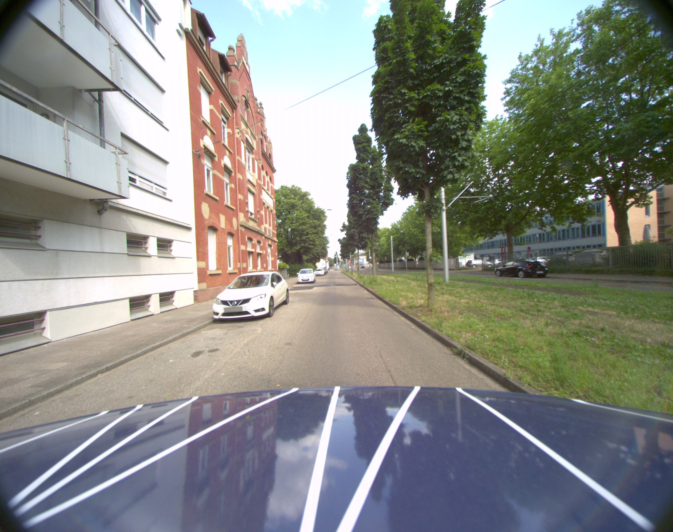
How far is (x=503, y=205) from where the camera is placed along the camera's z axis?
24345 mm

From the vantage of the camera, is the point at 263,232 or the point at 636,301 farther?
the point at 263,232

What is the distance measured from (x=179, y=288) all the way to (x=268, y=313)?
4960 mm

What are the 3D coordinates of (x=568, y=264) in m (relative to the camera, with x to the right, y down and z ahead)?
(19.32, -0.35, 19.82)

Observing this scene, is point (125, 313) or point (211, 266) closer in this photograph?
point (125, 313)

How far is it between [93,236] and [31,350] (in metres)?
2.96

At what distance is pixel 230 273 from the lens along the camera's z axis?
14452mm

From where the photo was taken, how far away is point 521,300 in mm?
8514

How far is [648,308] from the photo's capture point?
6601mm

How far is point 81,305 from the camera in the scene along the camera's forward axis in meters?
6.03

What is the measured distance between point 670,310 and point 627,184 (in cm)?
1641

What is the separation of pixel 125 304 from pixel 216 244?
21.2ft

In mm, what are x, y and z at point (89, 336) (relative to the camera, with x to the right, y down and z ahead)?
(-6478, 1762, 6170)

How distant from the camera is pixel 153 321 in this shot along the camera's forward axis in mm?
8016

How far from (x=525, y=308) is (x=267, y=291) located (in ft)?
27.0

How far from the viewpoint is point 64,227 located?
5.71 meters

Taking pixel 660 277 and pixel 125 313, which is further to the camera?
pixel 660 277

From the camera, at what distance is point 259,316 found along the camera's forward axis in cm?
722

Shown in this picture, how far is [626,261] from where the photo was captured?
1667cm

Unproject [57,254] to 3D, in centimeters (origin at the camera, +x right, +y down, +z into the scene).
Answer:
(-660, -33, 555)

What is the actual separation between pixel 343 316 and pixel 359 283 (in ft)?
41.9

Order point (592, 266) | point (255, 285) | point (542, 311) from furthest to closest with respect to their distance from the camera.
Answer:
point (592, 266), point (255, 285), point (542, 311)

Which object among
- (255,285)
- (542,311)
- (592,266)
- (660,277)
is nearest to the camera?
(542,311)
